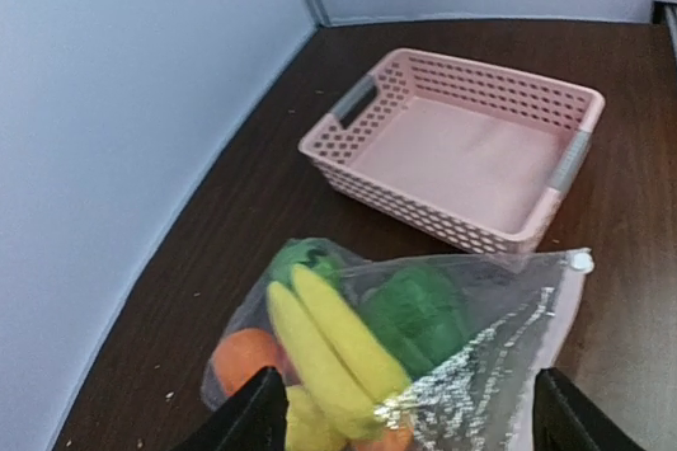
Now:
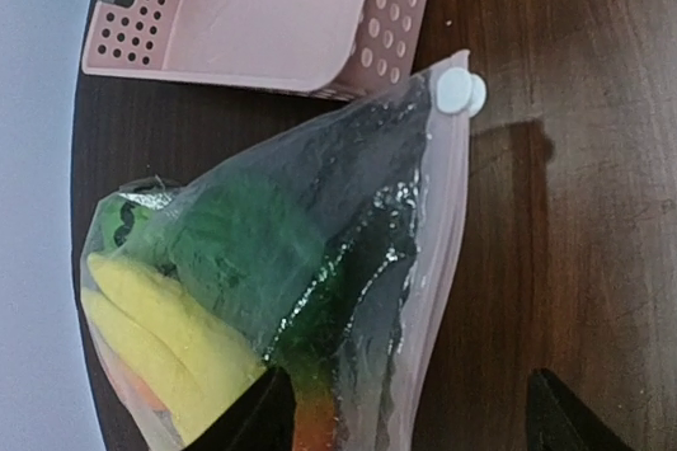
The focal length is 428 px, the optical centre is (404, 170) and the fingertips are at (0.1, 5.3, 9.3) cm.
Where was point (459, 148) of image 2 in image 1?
[577, 289]
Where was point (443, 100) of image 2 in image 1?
[577, 263]
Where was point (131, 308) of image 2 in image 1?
[315, 310]
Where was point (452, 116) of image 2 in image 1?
[578, 271]
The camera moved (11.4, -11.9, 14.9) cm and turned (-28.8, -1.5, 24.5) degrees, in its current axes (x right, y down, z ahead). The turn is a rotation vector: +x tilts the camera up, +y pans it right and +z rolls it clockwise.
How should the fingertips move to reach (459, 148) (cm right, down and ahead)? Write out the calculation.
In image 1: (577, 289)
Lens distortion: significant, but it mostly cancels in the depth
Corrected for the turn = (577, 289) rotated by (28.8, 1.5, -24.5) degrees = (584, -14)
Parallax in y = -14 - 148 = -162 px
Pixels from centre = -14 - 170 = -184 px
Depth = (focal length * move down - pixels from centre * move ahead) / parallax = (428 * (-11.9) - (-184) * 14.9) / (-162) = (-5093.2 - (-2741.6)) / (-162) = -2351.6 / (-162) = 14.5 cm
Right of the camera = (x - centre x) * depth / focal length = (459 - 404) * 14.5 / 428 = 1.9 cm
Down from the camera = (y - centre y) * depth / focal length = (148 - 170) * 14.5 / 428 = -0.7 cm
Offset = (right, down, depth) - fingertips = (1.9, -0.7, 14.5) - (0.1, 5.3, 9.3) = (1.8, -6.0, 5.2) cm
Between the fingers? no
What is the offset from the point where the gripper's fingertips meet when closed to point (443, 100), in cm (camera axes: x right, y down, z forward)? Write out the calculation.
In image 1: (577, 263)
Lens distortion: significant, but it mostly cancels in the depth
Corrected for the turn = (577, 263) rotated by (28.8, 1.5, -24.5) degrees = (578, -42)
Parallax in y = -42 - 100 = -142 px
Pixels from centre = -42 - 170 = -212 px
Depth = (focal length * move down - pixels from centre * move ahead) / parallax = (428 * (-11.9) - (-212) * 14.9) / (-142) = (-5093.2 - (-3158.8)) / (-142) = -1934.4 / (-142) = 13.6 cm
Right of the camera = (x - centre x) * depth / focal length = (443 - 404) * 13.6 / 428 = 1.2 cm
Down from the camera = (y - centre y) * depth / focal length = (100 - 170) * 13.6 / 428 = -2.2 cm
Offset = (right, down, depth) - fingertips = (1.2, -2.2, 13.6) - (0.1, 5.3, 9.3) = (1.1, -7.5, 4.3) cm
Between the fingers? no
